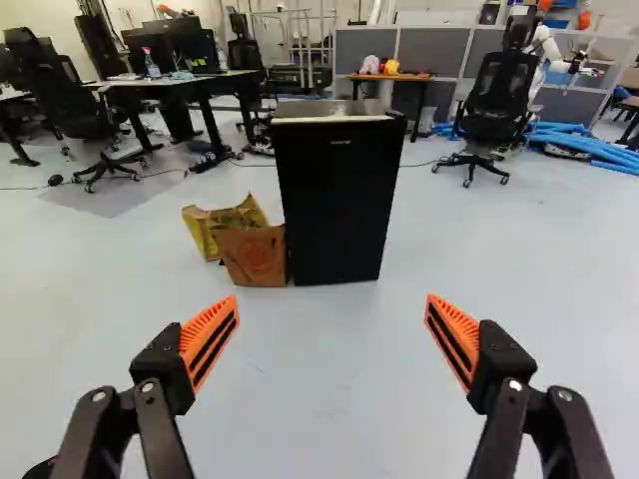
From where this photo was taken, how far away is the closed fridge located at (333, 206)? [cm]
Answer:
94.8 cm.
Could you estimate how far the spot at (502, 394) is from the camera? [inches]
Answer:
3.9 in.
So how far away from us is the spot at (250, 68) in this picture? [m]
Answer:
2.514 m.
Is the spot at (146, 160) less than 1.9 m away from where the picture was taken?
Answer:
No.
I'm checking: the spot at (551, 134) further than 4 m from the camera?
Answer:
No.
